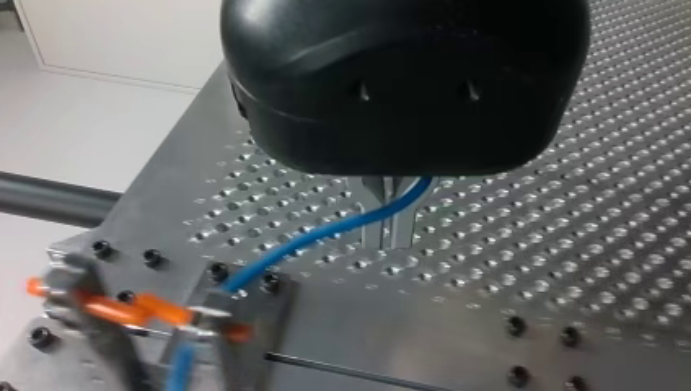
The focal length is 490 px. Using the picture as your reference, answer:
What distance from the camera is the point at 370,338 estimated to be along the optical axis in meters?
0.267

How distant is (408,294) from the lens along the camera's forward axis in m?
0.290

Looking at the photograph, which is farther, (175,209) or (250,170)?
(250,170)

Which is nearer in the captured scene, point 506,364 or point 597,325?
point 506,364

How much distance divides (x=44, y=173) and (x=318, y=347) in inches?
53.06

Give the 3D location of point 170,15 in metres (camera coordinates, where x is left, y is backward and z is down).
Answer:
(0.525, -1.457, -0.559)

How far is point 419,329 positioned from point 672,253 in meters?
0.191

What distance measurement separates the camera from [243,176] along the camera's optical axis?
350 millimetres

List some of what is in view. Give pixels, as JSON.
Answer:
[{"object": "blue cable", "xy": [326, 233]}]

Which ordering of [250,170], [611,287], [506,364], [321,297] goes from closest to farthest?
[506,364]
[321,297]
[611,287]
[250,170]

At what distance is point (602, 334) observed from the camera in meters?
0.282

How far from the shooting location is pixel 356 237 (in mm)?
318

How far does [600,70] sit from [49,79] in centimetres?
169.8

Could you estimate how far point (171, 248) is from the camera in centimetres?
30.0

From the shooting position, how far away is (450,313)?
28.3 centimetres

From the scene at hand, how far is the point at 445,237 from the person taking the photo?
0.325 metres

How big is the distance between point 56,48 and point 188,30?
0.474m

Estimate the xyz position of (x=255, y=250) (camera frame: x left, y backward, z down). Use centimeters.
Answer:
(5.8, -30.4, 2.7)
